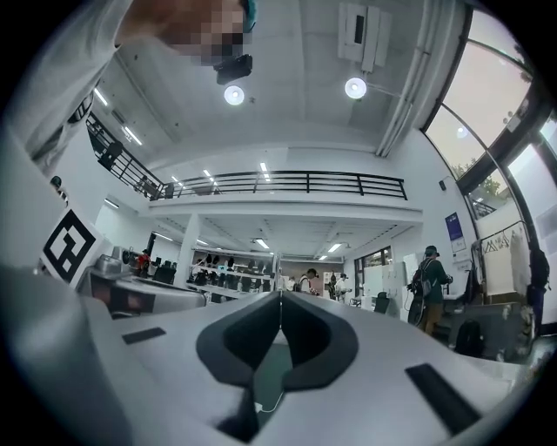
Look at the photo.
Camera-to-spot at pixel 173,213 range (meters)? About 2.93 meters.
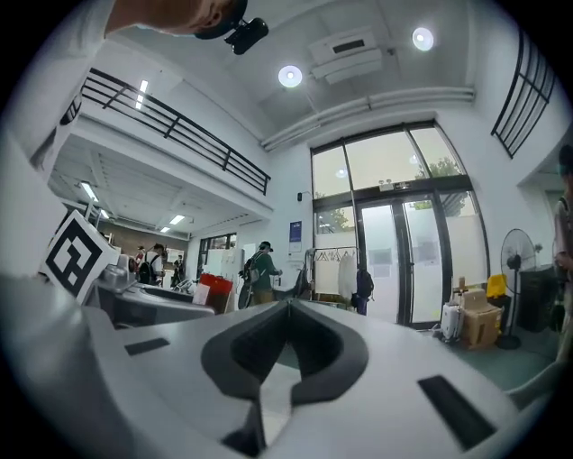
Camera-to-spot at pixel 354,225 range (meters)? About 2.53 meters.
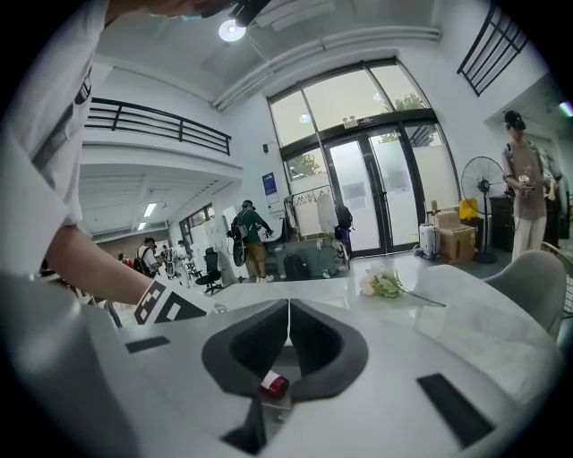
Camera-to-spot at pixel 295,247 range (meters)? About 2.34 meters.
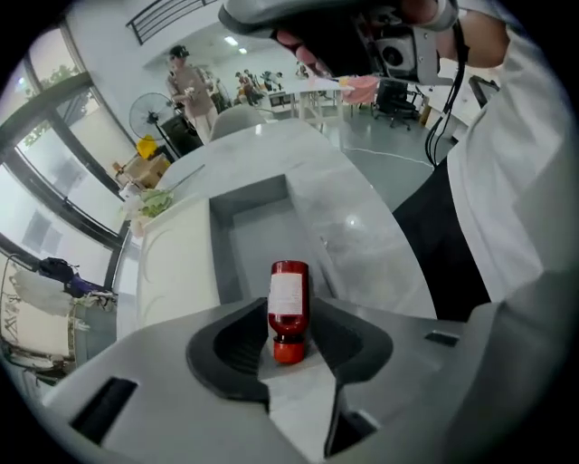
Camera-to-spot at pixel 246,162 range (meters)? About 0.34 meters.
